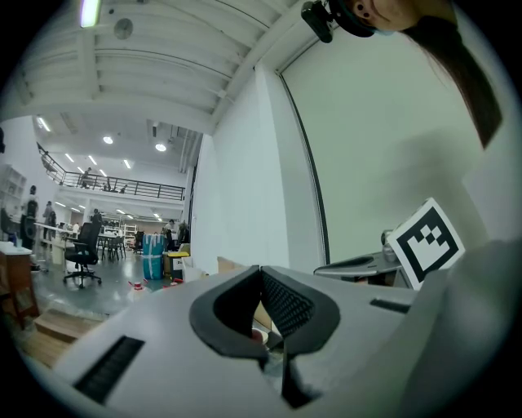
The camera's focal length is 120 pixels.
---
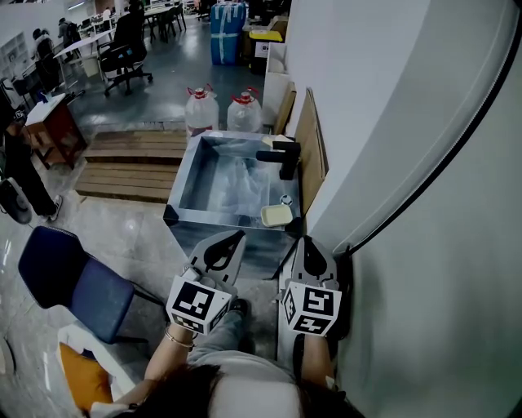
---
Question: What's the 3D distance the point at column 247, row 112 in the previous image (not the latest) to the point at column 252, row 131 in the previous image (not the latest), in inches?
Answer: They're about 13.2 inches apart.

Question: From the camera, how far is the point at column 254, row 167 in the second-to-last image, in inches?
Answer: It's about 23.9 inches away.

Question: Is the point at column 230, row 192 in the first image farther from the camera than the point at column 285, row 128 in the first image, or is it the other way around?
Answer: I'd go with the point at column 230, row 192 in the first image.

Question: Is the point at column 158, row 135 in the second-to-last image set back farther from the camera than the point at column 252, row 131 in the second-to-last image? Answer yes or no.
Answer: Yes

